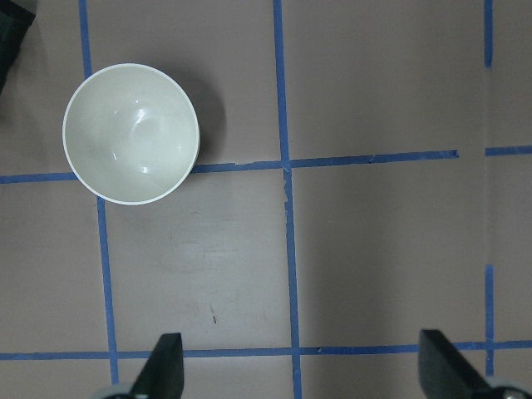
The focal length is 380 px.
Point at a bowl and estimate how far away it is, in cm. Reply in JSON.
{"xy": [131, 129], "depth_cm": 47.6}
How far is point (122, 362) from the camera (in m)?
0.508
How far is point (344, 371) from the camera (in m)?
0.491
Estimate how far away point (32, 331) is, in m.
0.512
